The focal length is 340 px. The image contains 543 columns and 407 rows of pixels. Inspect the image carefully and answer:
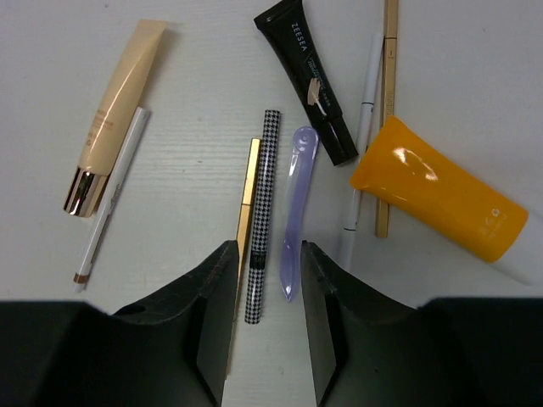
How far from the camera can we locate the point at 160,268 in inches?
8.34

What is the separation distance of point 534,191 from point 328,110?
4.92 inches

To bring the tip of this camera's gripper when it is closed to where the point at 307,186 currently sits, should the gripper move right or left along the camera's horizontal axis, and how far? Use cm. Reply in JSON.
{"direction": "right", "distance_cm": 2.3}

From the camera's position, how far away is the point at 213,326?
94 mm

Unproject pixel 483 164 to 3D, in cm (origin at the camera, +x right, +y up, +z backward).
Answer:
(12.2, 2.1, -18.8)

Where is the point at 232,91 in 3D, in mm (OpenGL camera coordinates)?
(-22, 66, -199)

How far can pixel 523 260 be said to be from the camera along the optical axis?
174 millimetres

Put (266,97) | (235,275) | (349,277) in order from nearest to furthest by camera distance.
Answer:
1. (349,277)
2. (235,275)
3. (266,97)

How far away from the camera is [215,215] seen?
0.206m

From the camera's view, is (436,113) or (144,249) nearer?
(436,113)

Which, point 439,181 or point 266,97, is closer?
point 439,181

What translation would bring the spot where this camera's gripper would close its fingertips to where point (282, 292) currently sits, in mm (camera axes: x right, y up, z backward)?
(8, -34, -56)

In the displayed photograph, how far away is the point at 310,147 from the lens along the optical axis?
0.643 feet

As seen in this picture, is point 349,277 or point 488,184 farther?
point 488,184

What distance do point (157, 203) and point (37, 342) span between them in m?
0.184

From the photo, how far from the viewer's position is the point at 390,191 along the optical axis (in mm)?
179

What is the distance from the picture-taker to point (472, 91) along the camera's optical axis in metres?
0.185

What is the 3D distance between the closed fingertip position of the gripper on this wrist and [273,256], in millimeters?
56

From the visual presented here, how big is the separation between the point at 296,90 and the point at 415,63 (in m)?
0.070

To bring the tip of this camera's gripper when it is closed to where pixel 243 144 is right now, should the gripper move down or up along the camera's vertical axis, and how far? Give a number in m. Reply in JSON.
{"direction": "up", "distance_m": 0.055}

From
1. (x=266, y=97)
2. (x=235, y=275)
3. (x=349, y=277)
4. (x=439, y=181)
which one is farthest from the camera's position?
(x=266, y=97)

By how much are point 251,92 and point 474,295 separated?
177mm

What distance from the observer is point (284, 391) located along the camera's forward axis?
0.209m

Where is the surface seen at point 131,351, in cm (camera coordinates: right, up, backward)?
(-2.0, -2.2, -4.9)

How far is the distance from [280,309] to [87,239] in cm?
13.0

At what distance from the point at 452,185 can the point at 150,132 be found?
0.176 meters

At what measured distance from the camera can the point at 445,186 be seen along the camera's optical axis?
0.571ft
